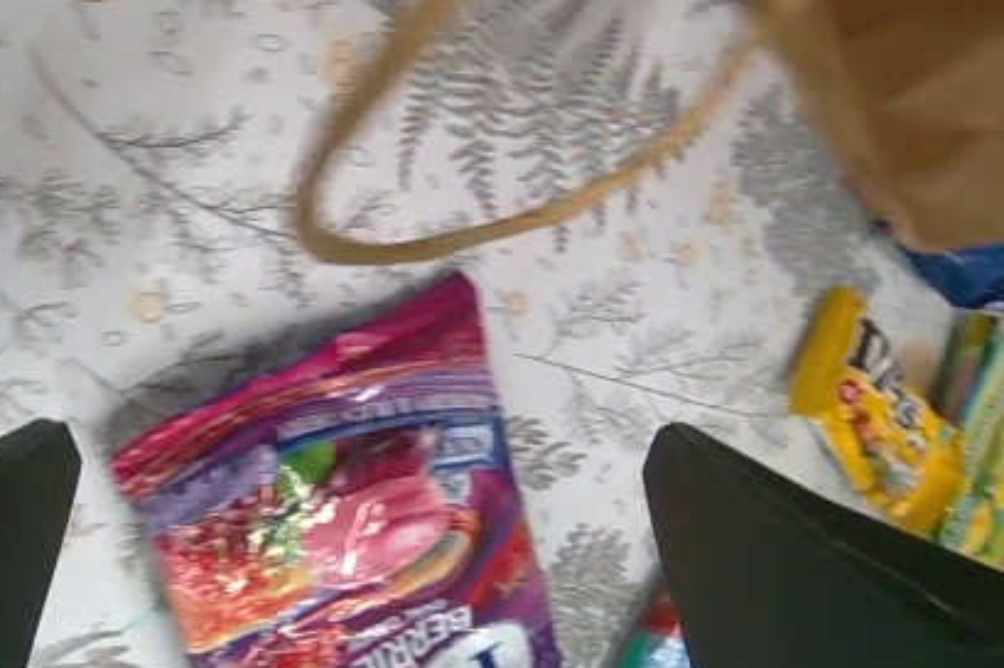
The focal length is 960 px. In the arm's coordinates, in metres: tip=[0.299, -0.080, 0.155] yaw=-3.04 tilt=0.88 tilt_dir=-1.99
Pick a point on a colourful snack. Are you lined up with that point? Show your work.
Colourful snack: pixel (352, 575)
Where the gripper would land if lowered straight down: (106, 323)
Gap right in the image: about 0.066 m
Gap up in the image: about -0.080 m
Image right, in the arm's axes = (cos(yaw), sin(yaw)) = (cos(-3.04), sin(-3.04)) = (-0.995, -0.101)
Image up, in the arm's axes = (-sin(yaw), cos(yaw)) = (0.101, -0.995)
Move = gap right * image right + gap up * image up = 0.066 * (-0.995, -0.101) + (-0.080) * (0.101, -0.995) = (-0.074, 0.073) m
Target = tip + move = (0.299, -0.080) + (-0.074, 0.073) = (0.225, -0.007) m
Length of the move = sqrt((-0.074)^2 + 0.073^2) = 0.104 m
Lined up (within 0.02 m)? 0.104 >= 0.02, so no
